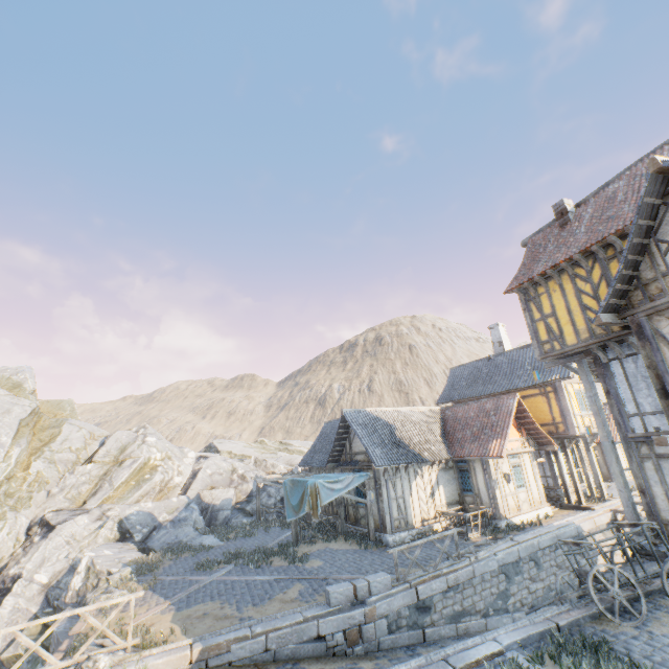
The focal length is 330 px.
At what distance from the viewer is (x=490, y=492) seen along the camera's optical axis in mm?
16859

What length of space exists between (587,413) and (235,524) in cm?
2310

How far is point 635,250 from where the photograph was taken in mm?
8211

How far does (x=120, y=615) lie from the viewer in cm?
1041

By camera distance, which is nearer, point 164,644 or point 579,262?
point 164,644

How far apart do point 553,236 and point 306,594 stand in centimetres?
1621

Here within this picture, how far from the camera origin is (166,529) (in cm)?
1970

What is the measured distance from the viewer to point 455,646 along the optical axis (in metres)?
7.43

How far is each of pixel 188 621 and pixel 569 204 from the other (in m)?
20.0

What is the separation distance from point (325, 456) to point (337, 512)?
3.43 m

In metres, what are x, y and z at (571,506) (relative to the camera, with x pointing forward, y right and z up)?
(18.81, 13.32, -9.67)

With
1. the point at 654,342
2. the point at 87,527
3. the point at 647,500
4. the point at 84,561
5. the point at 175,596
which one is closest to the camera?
the point at 654,342

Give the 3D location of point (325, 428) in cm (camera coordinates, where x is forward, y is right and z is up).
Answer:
(2584, -69, -723)

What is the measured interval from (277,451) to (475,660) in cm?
3553

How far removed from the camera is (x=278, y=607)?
10258 mm

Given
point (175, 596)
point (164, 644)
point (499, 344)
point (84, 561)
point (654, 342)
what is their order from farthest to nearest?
point (499, 344) → point (84, 561) → point (175, 596) → point (164, 644) → point (654, 342)

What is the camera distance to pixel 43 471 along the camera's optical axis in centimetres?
2191

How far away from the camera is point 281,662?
8625 mm

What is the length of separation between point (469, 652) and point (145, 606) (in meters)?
10.4

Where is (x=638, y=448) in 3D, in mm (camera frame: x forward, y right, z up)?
(10305, 9355, -3526)

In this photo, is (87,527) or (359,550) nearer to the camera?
(359,550)

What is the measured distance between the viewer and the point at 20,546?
60.0ft

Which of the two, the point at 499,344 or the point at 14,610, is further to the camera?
the point at 499,344
